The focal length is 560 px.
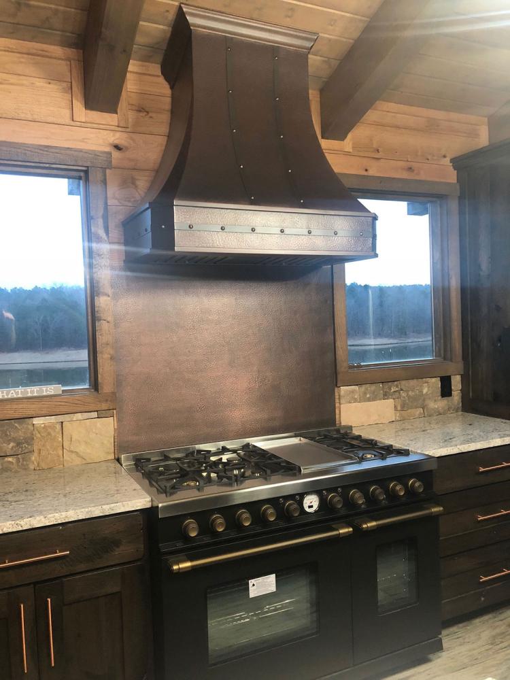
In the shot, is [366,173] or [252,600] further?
[366,173]

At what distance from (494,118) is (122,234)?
7.69 feet

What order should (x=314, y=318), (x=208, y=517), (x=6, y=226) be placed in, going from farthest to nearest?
1. (x=314, y=318)
2. (x=6, y=226)
3. (x=208, y=517)

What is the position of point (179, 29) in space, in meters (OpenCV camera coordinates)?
(-0.30, -1.25, 2.27)

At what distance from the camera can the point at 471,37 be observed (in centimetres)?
263

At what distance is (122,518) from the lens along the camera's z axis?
73.9 inches

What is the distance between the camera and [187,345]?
2.60 m

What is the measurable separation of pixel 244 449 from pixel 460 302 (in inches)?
64.3

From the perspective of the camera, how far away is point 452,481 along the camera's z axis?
98.9 inches

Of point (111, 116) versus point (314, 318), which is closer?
point (111, 116)

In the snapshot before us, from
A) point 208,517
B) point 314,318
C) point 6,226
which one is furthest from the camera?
point 314,318

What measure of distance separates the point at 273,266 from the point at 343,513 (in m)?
1.20

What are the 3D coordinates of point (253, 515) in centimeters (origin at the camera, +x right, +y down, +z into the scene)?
(-1, 63, 201)

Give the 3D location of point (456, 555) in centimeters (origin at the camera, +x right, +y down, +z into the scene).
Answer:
(92, 99, 256)

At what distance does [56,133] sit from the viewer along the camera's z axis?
233 centimetres

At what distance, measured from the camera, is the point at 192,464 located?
90.8 inches

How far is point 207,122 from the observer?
2203mm

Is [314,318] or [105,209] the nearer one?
[105,209]

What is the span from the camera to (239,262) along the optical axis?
2.54 m

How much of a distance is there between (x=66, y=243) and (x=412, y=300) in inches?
76.3

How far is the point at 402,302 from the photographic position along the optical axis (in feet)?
10.6

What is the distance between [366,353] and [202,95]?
63.0 inches

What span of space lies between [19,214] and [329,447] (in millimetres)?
1689
